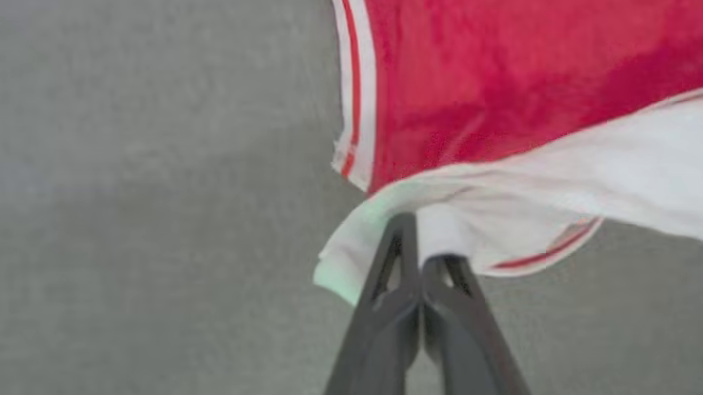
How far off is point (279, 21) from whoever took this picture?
21.8cm
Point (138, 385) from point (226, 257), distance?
7.4cm
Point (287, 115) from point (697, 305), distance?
21.5cm
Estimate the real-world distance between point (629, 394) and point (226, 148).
22.4cm
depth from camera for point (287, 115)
22.4cm
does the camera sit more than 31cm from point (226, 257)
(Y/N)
N
